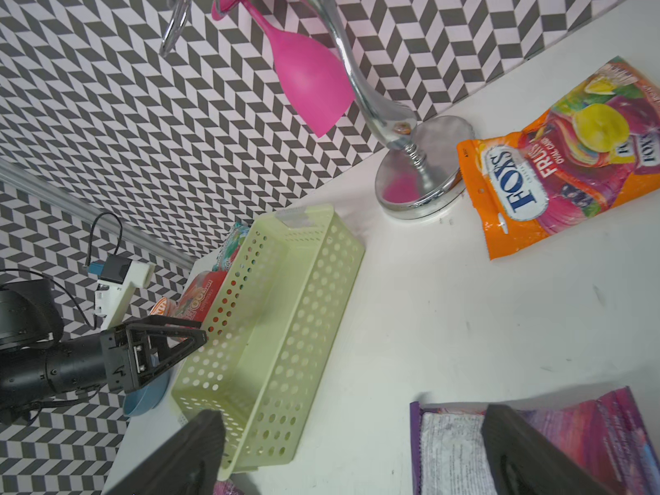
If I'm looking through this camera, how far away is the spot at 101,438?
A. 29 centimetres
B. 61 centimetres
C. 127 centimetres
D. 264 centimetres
B.
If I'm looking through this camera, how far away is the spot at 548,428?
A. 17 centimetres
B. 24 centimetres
A.
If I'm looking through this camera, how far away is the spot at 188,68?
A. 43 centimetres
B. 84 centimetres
A.
